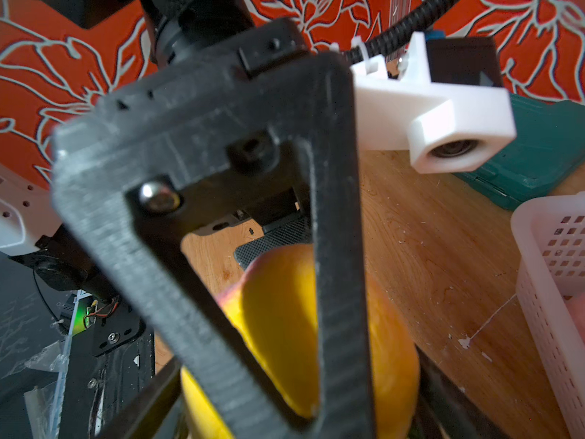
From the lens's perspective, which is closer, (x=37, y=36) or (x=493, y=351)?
(x=493, y=351)

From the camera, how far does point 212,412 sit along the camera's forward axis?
0.063m

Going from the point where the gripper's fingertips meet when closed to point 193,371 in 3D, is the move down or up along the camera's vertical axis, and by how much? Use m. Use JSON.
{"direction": "up", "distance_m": 0.019}

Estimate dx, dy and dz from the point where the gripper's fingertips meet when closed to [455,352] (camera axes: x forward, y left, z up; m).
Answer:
(0.167, -0.173, -0.084)

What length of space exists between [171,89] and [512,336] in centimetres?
36.3

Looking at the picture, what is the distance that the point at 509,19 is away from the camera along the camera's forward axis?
0.432 m

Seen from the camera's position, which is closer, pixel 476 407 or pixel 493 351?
pixel 476 407

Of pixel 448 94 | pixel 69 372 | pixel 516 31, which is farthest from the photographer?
pixel 516 31

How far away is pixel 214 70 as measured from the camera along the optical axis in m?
0.061

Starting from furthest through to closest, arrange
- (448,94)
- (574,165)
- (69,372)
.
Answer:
(69,372) → (574,165) → (448,94)

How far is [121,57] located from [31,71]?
0.139 m

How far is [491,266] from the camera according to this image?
303 millimetres

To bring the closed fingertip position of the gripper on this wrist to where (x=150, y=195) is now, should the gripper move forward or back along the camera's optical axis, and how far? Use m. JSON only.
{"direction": "back", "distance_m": 0.039}

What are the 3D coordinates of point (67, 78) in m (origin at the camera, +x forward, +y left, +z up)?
(0.444, 0.402, 0.235)

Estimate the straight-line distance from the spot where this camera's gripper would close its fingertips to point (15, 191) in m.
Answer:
0.331

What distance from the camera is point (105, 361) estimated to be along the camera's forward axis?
0.346m

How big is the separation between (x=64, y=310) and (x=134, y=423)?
49.1 cm

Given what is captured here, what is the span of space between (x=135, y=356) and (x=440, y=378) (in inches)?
15.56

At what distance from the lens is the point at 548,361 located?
0.739 feet

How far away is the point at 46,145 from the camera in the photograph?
49.6cm

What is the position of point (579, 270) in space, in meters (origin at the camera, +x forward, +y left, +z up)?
(0.252, -0.303, -0.050)

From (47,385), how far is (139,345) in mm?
127

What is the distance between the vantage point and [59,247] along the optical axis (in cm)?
28.6

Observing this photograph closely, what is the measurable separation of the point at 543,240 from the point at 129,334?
20.16 inches

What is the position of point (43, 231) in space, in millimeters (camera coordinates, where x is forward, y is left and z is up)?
(273, 269, -12)

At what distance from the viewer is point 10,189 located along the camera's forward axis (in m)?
0.249

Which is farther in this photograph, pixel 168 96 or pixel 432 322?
pixel 432 322
